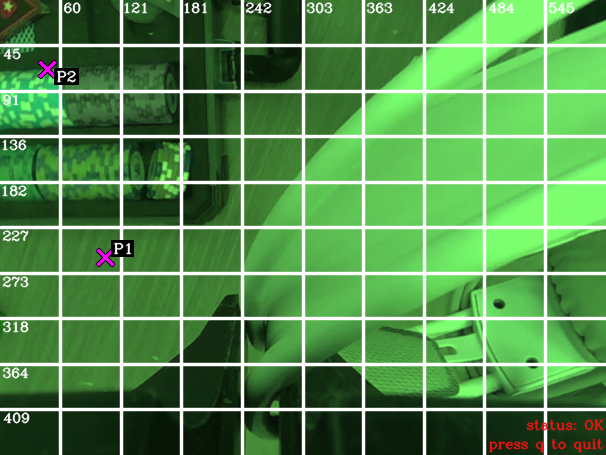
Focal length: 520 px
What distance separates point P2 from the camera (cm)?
About 35 centimetres.
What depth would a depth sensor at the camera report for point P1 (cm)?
About 42 centimetres.
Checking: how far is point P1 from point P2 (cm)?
About 15 centimetres.
